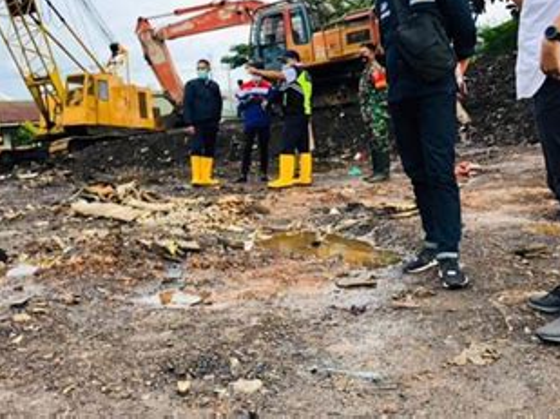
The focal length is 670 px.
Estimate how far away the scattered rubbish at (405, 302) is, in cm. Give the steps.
Opposite edges: (390, 302), (420, 302)
Actual span ≈ 14.3 cm
Apparent span = 420 - 390 = 30 px
Distance from the camera = focal length * actual span / apparent span = 670 * 14.3 / 30 = 319.4 cm
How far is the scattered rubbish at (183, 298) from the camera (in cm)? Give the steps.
Opposite edges: (158, 297), (202, 298)
Actual span ≈ 23.9 cm
Apparent span = sqrt((202 - 158)^2 + (298 - 297)^2) = 44 px
Distance from the camera = focal length * actual span / apparent span = 670 * 23.9 / 44 = 363.9 cm
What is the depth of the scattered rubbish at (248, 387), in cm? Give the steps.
Opposite edges: (229, 386), (263, 386)
Actual span ≈ 11.8 cm
Apparent span = 263 - 229 = 34 px
Distance from the camera = focal length * actual span / apparent span = 670 * 11.8 / 34 = 232.5 cm
